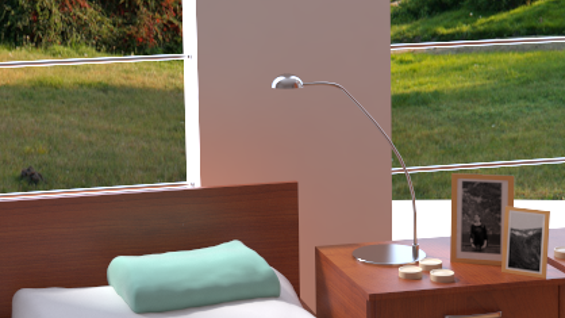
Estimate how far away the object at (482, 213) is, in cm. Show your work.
Endpoints: (481, 174), (481, 264)
True size ≈ 19.4 cm
Size in the image = 264 - 174 = 90 px
Focal length ≈ 1200 px
Distance from the camera = focal length · true size / size in the image = 1200 · 19.4 / 90 = 258.7 cm
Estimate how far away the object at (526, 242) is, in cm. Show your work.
Endpoints: (529, 208), (523, 274)
True size ≈ 13.7 cm
Size in the image = √((529 - 523)² + (274 - 208)²) = 66 px
Distance from the camera = focal length · true size / size in the image = 1200 · 13.7 / 66 = 249.1 cm
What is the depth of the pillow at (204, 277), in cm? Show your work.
Endpoints: (113, 289), (273, 268)
True size ≈ 34.6 cm
Size in the image = √((273 - 113)² + (289 - 268)²) = 161 px
Distance from the camera = focal length · true size / size in the image = 1200 · 34.6 / 161 = 257.9 cm
